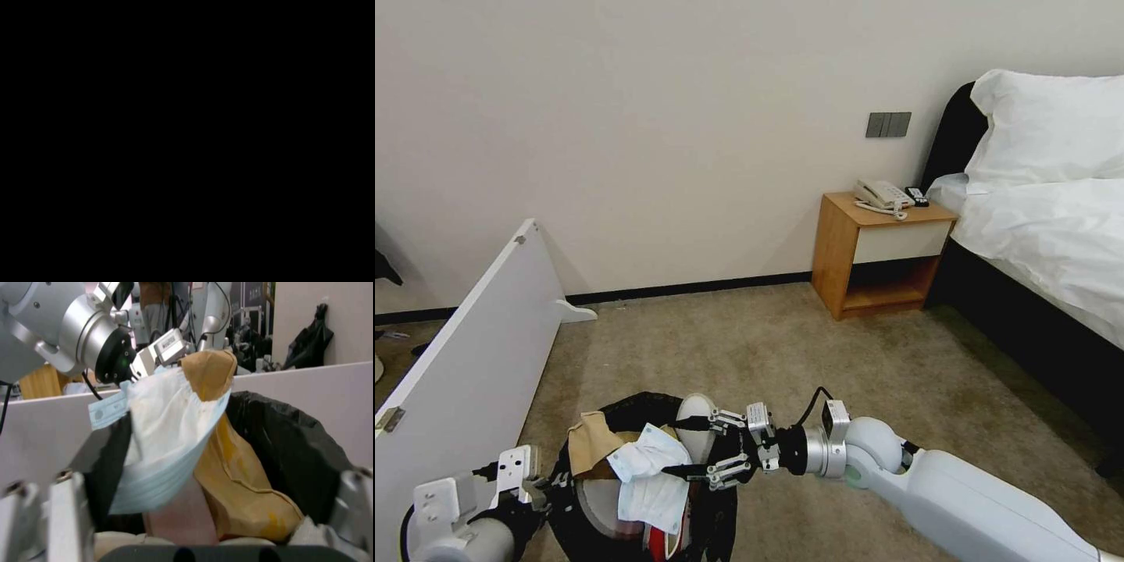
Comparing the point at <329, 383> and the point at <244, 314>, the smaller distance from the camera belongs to the point at <329, 383>.
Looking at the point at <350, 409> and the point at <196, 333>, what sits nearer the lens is the point at <350, 409>.
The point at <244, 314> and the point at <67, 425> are 213.2 cm apart.
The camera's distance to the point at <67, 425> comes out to 54.1 cm.
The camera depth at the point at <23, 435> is 53.0 cm.
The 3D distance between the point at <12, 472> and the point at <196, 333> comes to 94.0 cm.
